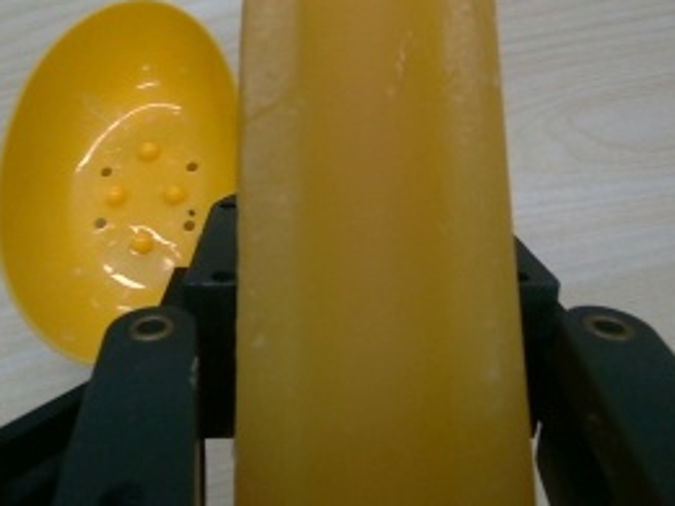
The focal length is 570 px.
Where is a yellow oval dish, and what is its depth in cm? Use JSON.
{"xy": [120, 141], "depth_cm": 21.4}
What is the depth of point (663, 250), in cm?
22.8
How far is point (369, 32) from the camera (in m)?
0.071
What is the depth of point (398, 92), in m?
0.070
